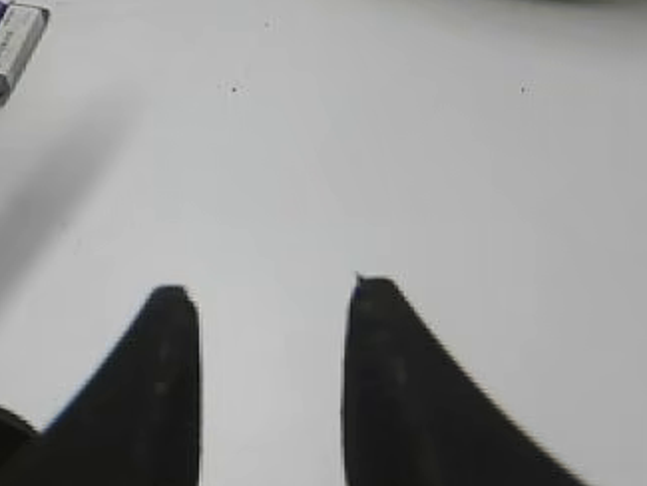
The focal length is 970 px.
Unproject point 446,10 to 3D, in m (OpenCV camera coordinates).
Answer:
(0.061, -0.113, 0.473)

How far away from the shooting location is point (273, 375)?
365 mm

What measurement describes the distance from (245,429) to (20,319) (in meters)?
0.099

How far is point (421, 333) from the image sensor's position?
105 mm

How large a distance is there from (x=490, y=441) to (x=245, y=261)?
309mm

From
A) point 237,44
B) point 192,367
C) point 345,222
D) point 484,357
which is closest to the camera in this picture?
point 192,367

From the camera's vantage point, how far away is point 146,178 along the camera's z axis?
0.414 m

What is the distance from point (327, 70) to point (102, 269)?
0.464 ft

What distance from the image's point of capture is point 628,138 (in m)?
0.428

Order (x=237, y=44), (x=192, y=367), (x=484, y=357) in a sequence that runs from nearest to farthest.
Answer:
1. (x=192, y=367)
2. (x=484, y=357)
3. (x=237, y=44)

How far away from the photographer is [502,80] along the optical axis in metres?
0.447

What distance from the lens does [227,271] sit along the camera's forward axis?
389 mm

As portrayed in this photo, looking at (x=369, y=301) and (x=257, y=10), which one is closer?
(x=369, y=301)

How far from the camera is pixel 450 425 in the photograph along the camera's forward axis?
8.8 centimetres

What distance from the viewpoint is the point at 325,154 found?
1.383ft

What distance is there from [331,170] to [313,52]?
7.1 centimetres

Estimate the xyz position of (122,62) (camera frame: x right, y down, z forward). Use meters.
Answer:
(-0.095, -0.085, 0.451)

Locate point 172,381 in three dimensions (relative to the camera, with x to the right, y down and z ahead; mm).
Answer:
(-14, 13, 95)

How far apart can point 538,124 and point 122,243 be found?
0.616ft

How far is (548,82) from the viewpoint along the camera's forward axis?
0.446 m

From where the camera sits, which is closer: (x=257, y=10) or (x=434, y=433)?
(x=434, y=433)

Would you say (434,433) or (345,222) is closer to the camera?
(434,433)

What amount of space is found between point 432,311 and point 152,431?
299 millimetres
